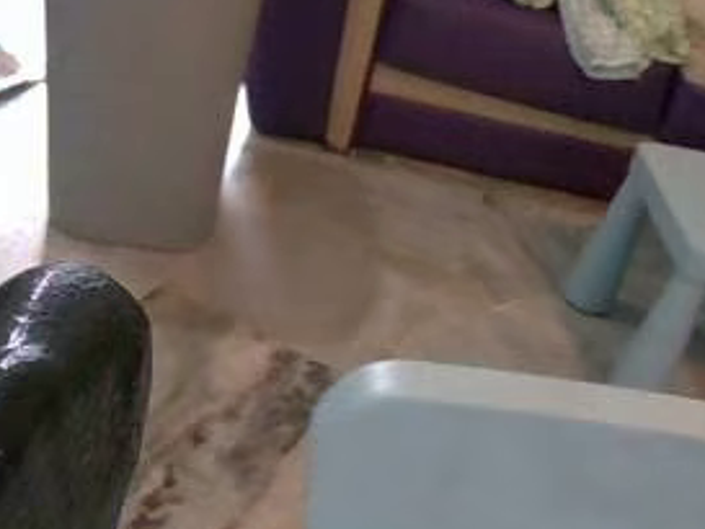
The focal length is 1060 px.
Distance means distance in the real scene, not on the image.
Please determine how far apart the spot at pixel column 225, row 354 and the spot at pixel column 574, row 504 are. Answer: 97.2 cm
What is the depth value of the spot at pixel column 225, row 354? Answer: 133.4 cm
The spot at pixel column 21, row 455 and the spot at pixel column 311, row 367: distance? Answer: 127.5 cm
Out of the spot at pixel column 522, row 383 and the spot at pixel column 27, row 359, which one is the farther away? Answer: The spot at pixel column 522, row 383
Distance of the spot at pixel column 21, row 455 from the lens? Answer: 7.3 cm
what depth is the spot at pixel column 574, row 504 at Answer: 39.2 cm
